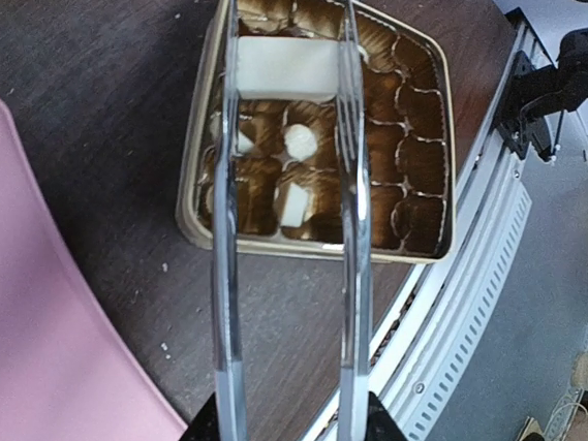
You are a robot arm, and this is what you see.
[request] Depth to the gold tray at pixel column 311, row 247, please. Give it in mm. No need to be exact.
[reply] 183 millimeters
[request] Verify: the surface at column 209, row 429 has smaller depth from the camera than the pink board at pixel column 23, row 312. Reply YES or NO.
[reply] YES
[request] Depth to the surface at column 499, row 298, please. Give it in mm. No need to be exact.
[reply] 330 millimeters
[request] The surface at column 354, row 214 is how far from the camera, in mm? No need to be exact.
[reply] 70 millimeters
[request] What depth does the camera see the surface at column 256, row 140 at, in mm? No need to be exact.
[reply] 206 millimeters
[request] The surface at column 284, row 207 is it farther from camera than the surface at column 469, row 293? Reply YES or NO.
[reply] NO
